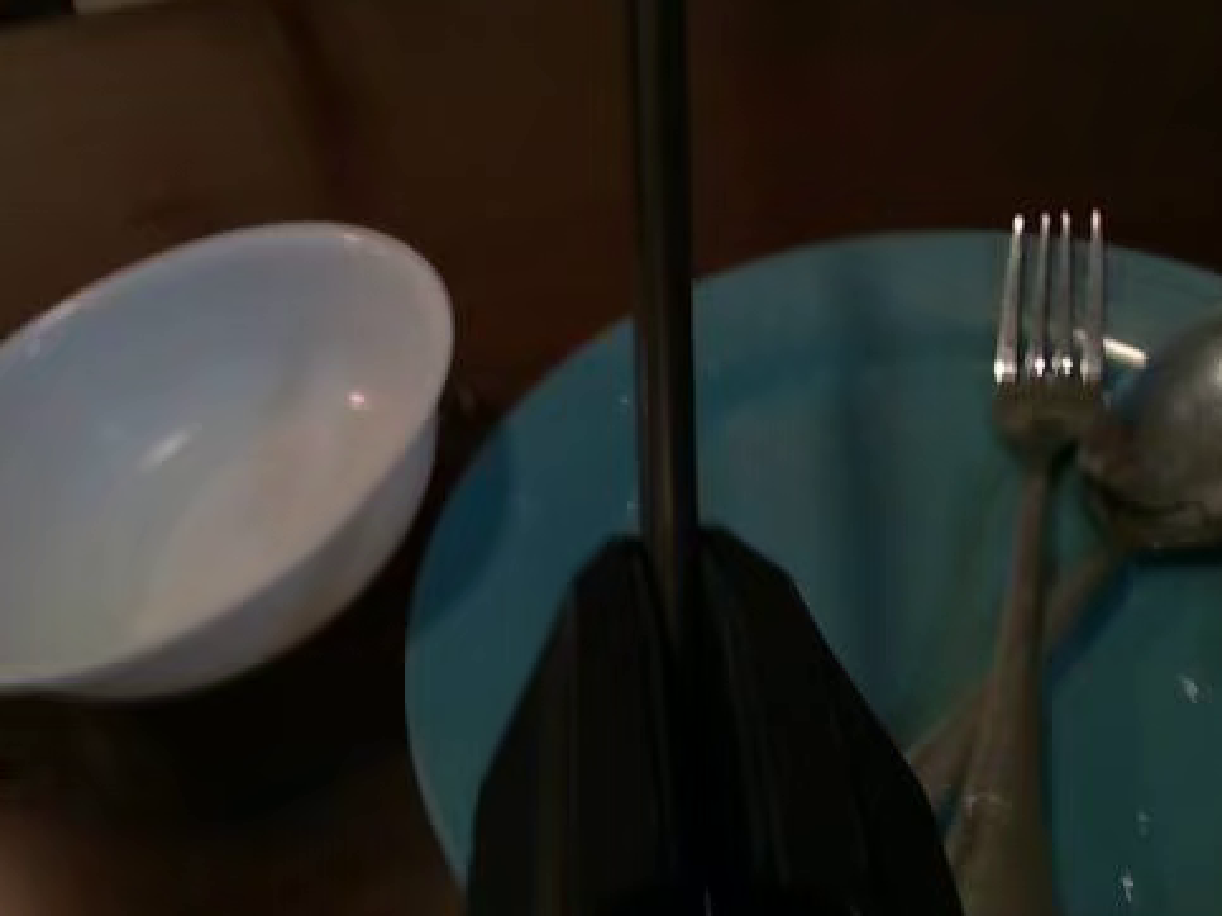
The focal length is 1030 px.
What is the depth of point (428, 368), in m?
0.211
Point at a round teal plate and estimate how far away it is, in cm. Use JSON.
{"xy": [820, 433], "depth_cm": 22.3}
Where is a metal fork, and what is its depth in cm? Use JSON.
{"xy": [1033, 487], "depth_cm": 20.1}
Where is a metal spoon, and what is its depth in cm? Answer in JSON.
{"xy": [1197, 423], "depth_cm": 18.9}
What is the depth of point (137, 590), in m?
0.248
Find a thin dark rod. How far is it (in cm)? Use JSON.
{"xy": [656, 185], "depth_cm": 10.2}
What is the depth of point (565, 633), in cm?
8.6
